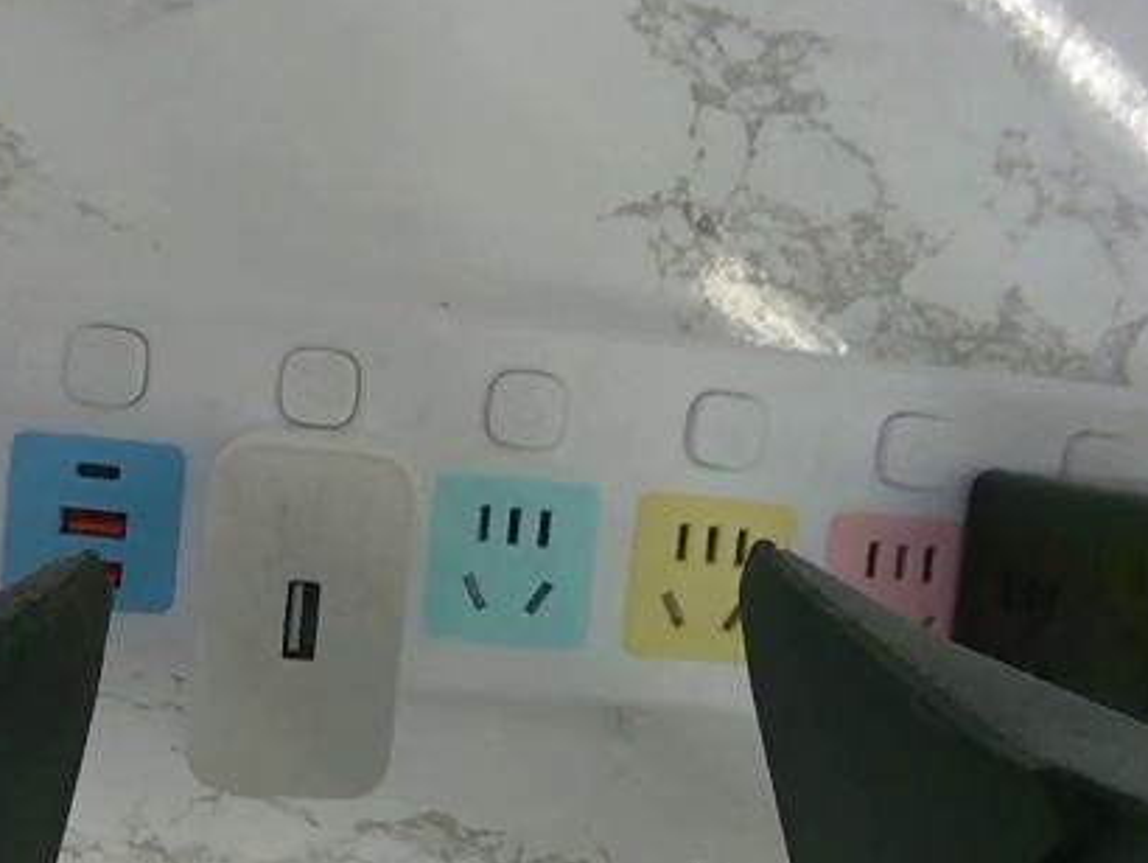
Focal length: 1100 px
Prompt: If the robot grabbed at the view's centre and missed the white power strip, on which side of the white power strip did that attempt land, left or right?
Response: Left.

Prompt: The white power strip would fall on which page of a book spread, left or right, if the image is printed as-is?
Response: Right.

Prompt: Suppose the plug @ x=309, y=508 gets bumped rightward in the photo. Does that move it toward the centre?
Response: Yes.

